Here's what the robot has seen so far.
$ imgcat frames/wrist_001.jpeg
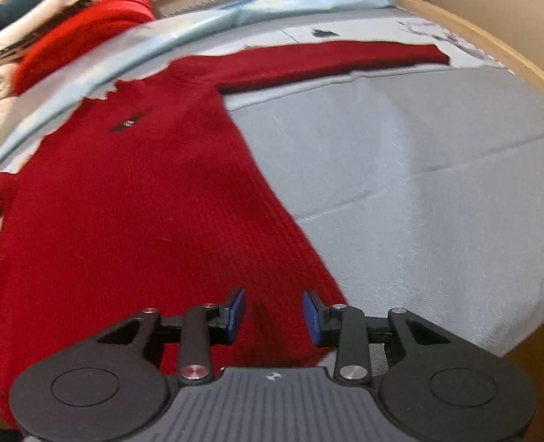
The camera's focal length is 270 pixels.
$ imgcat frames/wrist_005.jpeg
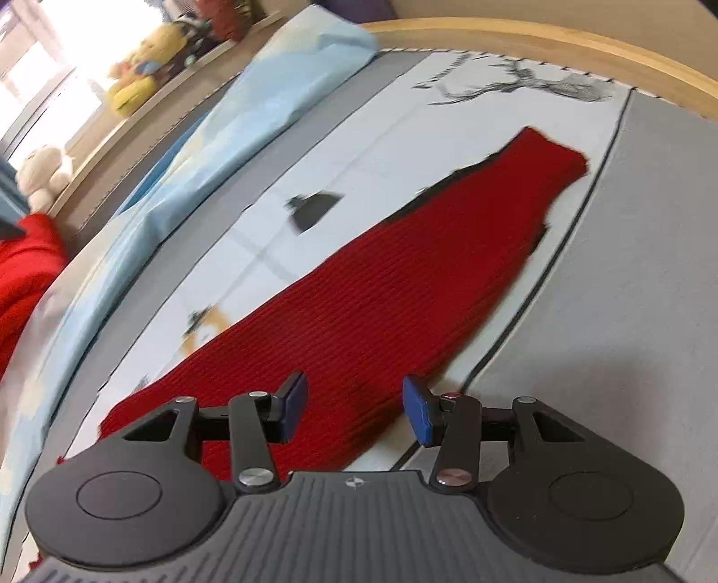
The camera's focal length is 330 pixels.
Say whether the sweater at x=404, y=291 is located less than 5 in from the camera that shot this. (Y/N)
N
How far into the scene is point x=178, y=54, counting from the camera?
30.5 in
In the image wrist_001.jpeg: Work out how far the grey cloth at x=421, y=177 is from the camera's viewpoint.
8.9 in
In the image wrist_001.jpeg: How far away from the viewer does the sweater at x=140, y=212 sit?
9.9 in
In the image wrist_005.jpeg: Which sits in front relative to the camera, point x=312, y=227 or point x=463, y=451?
point x=463, y=451
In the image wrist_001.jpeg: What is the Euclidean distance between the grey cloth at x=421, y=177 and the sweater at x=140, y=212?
11.0 in
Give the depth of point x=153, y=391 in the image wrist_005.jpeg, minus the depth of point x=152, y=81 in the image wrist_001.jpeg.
-7.8 in
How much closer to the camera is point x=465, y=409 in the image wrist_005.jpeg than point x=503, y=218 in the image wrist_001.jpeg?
3.9 in
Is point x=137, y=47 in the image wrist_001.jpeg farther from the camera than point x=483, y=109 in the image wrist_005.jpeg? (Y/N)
Y
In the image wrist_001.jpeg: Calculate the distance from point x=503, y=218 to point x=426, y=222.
3.6 in
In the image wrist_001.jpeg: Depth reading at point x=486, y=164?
8.8 in
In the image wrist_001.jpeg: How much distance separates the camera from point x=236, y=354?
6.2 in
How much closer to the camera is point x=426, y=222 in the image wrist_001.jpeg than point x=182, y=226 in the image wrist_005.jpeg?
9.2 in
